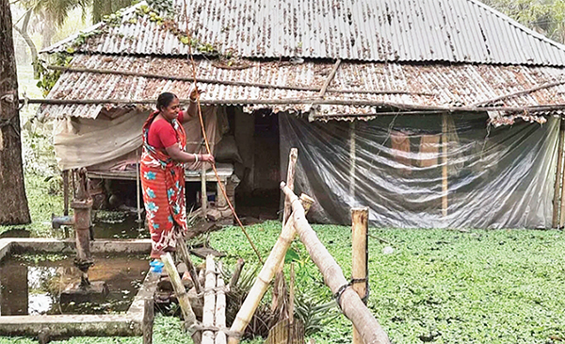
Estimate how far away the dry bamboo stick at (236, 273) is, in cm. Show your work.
Opposite edges: (242, 258), (230, 288)
Real size ≈ 25.9 cm
Size in pixels = √((242 − 230)² + (288 − 258)²) = 32 px
Focal length ≈ 560 px
Distance = focal length × real size ÷ size in pixels = 560 × 25.9 ÷ 32 = 453.2 cm
